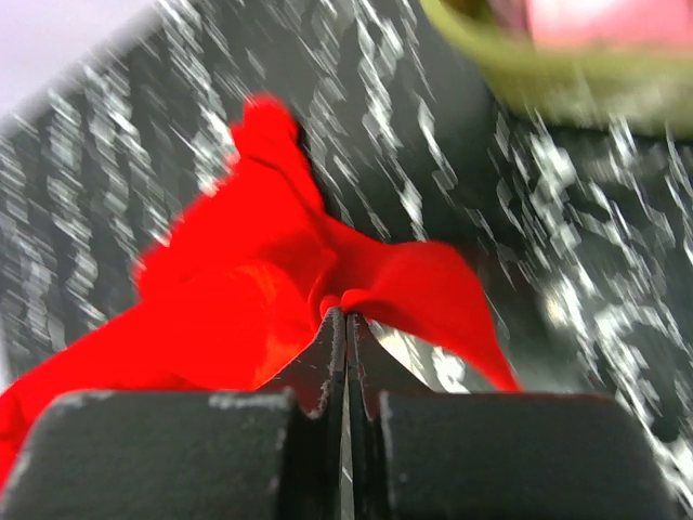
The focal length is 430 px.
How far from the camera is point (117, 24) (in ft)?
1.77

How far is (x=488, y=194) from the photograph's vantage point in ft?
1.22

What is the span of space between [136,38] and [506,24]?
46.7 cm

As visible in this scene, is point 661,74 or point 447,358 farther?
point 447,358

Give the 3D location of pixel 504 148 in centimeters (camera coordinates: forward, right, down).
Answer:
(36.7, 13.3, -10.1)

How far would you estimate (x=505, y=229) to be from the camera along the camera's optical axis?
369 millimetres

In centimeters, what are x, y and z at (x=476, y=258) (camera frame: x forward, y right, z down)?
(37.9, 11.3, -0.6)

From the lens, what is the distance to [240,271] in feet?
1.40

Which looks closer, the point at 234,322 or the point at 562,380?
the point at 562,380

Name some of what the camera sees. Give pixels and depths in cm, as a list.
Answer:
- cloth [250,282]: 41.8 cm

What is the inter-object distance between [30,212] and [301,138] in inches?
18.66

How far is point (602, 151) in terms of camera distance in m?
0.34

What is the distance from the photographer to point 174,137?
1.693 feet

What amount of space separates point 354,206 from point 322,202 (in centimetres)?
3.6

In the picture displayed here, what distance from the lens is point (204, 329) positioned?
409mm

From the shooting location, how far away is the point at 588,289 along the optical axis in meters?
0.34

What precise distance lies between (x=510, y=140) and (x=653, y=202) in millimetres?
120

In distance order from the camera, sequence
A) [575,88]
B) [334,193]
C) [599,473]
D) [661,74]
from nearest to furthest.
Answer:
1. [599,473]
2. [661,74]
3. [575,88]
4. [334,193]
